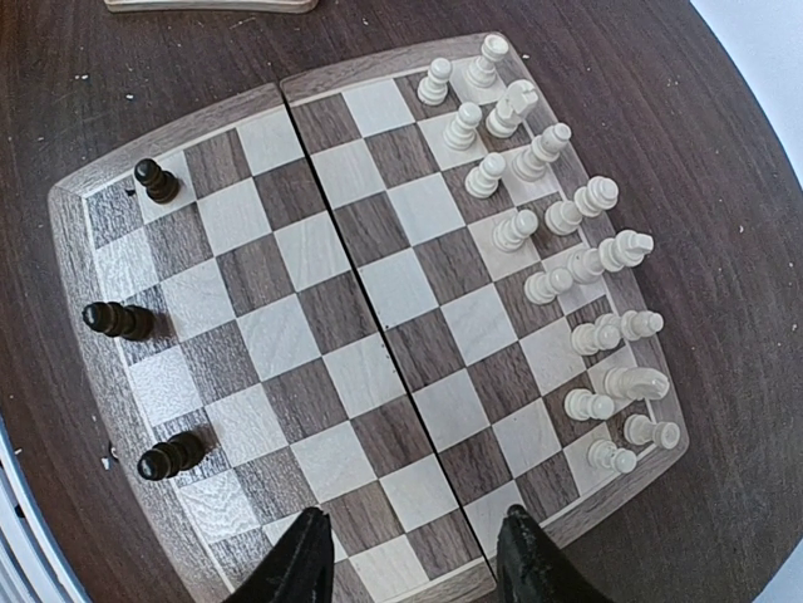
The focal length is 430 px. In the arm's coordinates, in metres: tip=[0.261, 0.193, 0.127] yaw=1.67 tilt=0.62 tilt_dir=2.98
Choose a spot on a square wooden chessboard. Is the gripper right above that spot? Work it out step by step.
Square wooden chessboard: at (360, 363)
Going straight down, the gripper lands at: (376, 458)
Error right in the picture ≈ -0.007 m
Error up in the picture ≈ 0.043 m
Picture right, in the arm's axes = (cos(yaw), sin(yaw)) = (cos(1.67), sin(1.67)) = (-0.099, 0.995)
Picture up, in the arm's axes = (-sin(yaw), cos(yaw)) = (-0.995, -0.099)
Move = error right × picture right + error up × picture up = -0.007 × (-0.099, 0.995) + 0.043 × (-0.995, -0.099) = (-0.042, -0.011) m
New position = tip + move = (0.261, 0.193) + (-0.042, -0.011) = (0.219, 0.182) m
Length of the move = √((-0.042)² + (-0.011)²) = 0.043 m
Lined up (within 0.02 m)? 0.043 ≥ 0.02, so no
